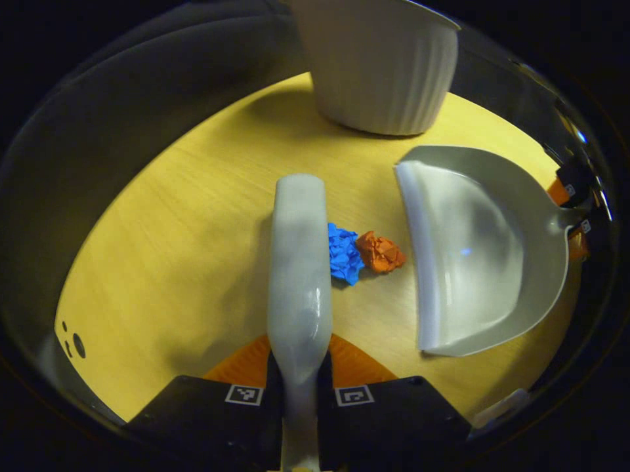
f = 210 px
Q1. What's the depth to the spot at (298, 134)? Use millimetres.
A1. around 237 millimeters

Q2. How far does the spot at (316, 179) lie from the point of view of this shot? Use millimetres.
A2. around 147 millimeters

Q3. how far is it the spot at (188, 105) to the spot at (316, 179)
Use millimetres.
A3. around 317 millimeters

Q4. which one closer to camera, the spot at (460, 138) or the spot at (375, 215)?
A4. the spot at (375, 215)

Q5. Depth to the spot at (268, 135), please. Use millimetres.
A5. around 242 millimeters

Q6. Find the distance between the spot at (341, 120) and the camera. Use millimetres.
A6. around 231 millimeters

